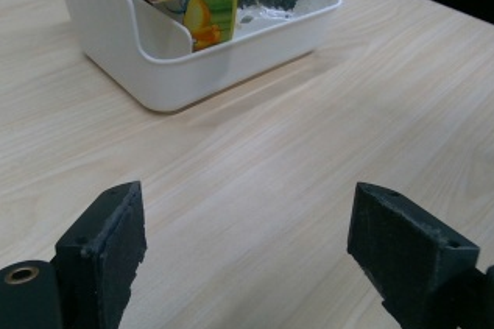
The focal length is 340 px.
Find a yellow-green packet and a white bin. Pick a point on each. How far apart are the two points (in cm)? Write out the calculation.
Yellow-green packet: at (212, 16), depth: about 22.6 cm
White bin: at (176, 70), depth: about 22.7 cm
Difference across the image: about 4.4 cm
Depth difference = 22.7 - 22.6 = 0.1 cm
Distance = sqrt(difference across the image^2 + depth difference^2) = sqrt(4.4^2 + 0.1^2) = 4.4 cm
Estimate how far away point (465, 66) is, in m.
0.369
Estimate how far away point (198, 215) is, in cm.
20.7
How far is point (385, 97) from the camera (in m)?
0.312
